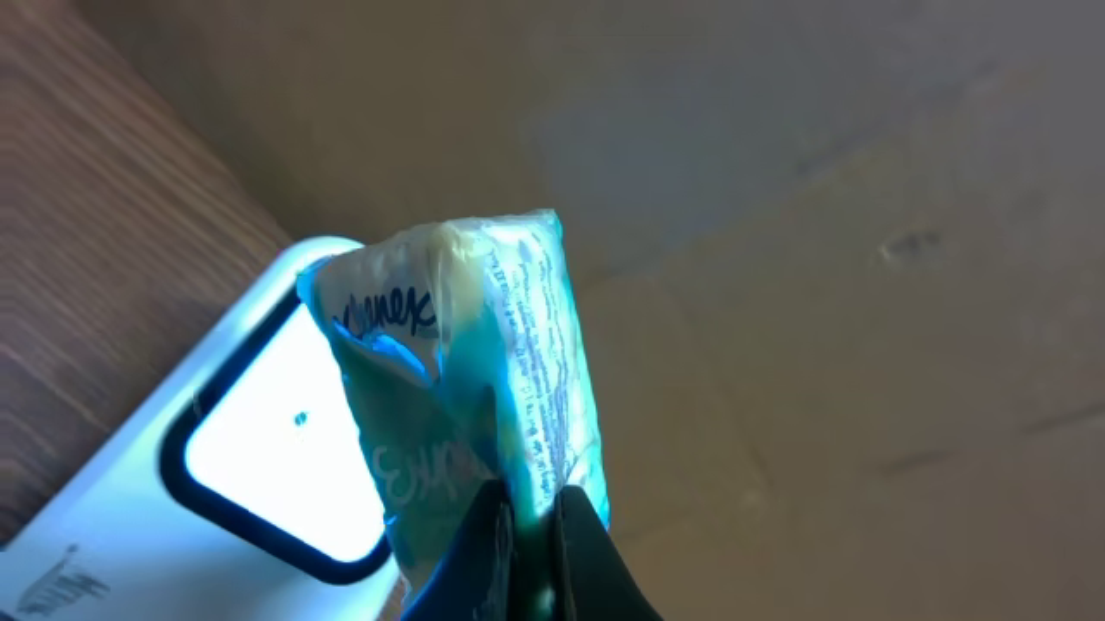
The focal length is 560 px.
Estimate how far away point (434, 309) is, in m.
0.09
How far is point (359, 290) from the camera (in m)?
0.10
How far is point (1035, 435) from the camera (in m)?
0.24
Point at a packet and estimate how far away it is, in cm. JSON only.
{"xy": [442, 304], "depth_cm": 8.8}
